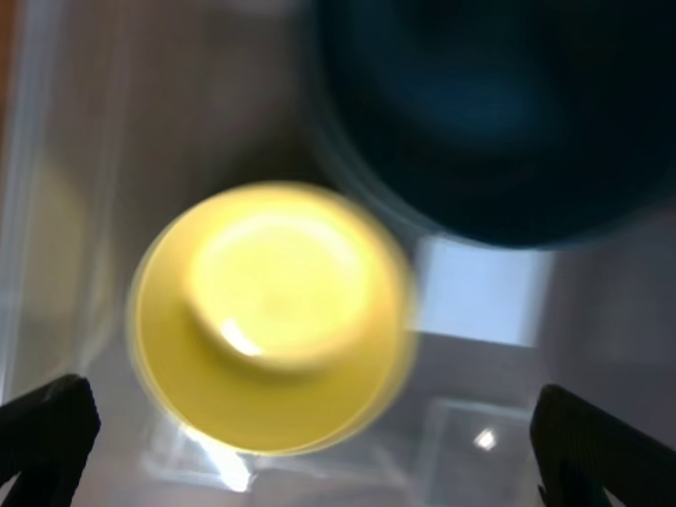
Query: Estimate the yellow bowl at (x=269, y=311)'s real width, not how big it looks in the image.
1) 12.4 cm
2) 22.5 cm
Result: 1
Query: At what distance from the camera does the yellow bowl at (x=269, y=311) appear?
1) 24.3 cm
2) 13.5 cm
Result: 1
